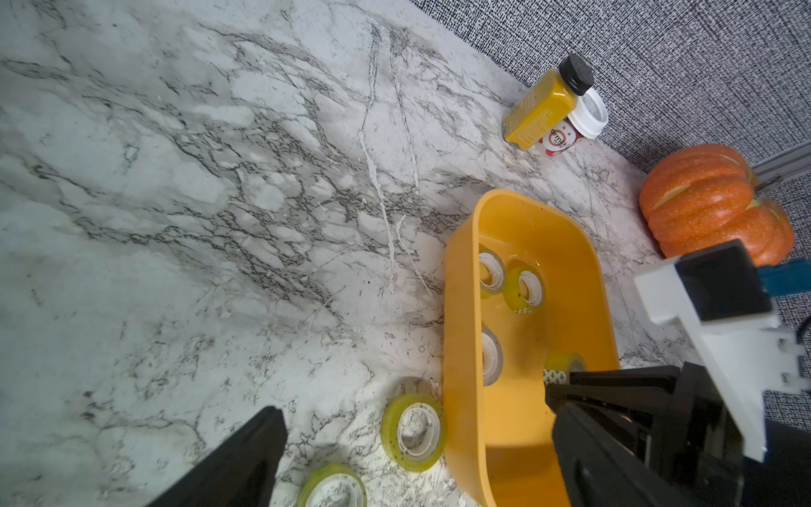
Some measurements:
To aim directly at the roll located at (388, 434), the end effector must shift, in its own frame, down.
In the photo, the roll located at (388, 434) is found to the left of the gripper.
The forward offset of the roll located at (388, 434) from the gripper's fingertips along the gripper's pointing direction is 6.0 cm.
